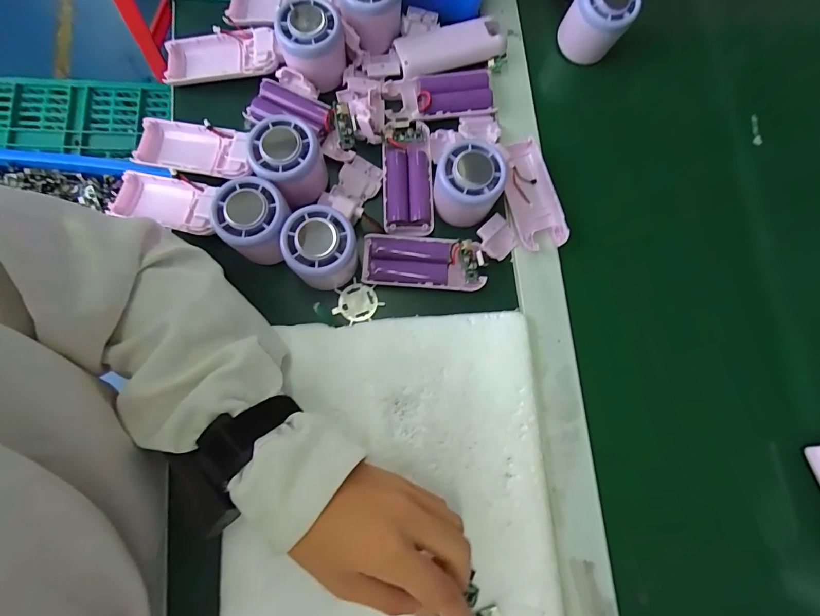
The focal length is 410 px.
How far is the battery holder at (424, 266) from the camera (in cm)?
34.8
